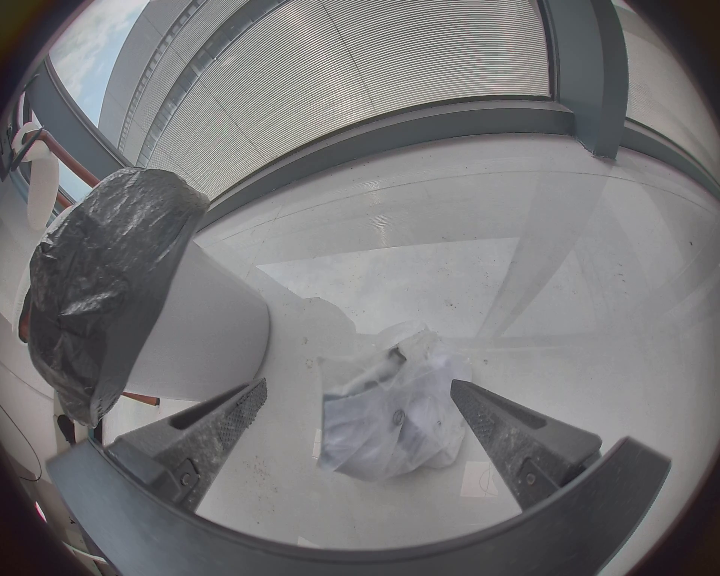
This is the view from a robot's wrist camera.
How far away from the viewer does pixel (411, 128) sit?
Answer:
30.0 cm
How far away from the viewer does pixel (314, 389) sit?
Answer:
18.0 cm
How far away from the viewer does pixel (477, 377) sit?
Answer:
12.6 cm
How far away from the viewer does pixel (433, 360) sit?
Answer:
9.9 cm
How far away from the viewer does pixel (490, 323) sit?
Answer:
14.1 cm
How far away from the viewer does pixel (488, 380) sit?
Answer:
12.1 cm
